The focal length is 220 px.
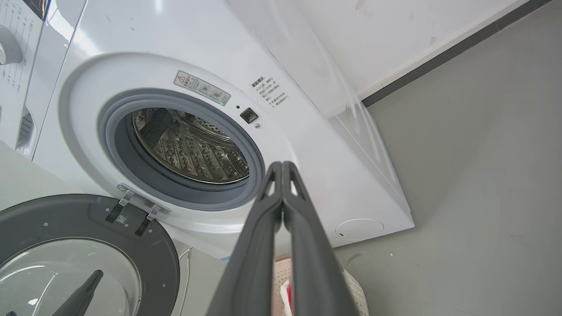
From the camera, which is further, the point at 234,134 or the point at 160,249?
the point at 160,249

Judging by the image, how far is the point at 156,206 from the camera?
0.587m

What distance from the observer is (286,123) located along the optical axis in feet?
1.118

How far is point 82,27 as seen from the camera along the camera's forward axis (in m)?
0.273

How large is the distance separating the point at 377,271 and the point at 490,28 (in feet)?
2.941

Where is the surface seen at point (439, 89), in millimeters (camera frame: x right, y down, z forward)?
(573, -232, 755)

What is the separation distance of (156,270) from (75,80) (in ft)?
1.591

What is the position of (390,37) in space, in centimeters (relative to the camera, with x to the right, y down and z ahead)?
(41.0, -42.7, 78.0)

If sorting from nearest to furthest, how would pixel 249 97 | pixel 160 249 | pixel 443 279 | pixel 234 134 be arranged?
pixel 249 97 < pixel 234 134 < pixel 443 279 < pixel 160 249

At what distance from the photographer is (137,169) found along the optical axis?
52.2cm

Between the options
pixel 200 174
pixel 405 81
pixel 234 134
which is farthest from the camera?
pixel 405 81

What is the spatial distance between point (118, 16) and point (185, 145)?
58.0cm

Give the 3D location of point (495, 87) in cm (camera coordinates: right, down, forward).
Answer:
(64.4, -19.8, 61.1)

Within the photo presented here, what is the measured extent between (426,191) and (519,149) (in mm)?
223

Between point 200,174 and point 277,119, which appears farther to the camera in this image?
point 200,174

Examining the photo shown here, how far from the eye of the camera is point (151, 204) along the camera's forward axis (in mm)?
584

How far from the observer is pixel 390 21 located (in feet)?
2.446

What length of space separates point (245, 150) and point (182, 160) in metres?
0.451

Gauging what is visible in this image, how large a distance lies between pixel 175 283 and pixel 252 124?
0.529m

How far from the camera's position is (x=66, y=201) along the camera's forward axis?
1.525 ft

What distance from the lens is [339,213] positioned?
49.9cm

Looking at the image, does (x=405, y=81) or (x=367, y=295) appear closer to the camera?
(x=367, y=295)

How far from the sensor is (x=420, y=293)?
451mm
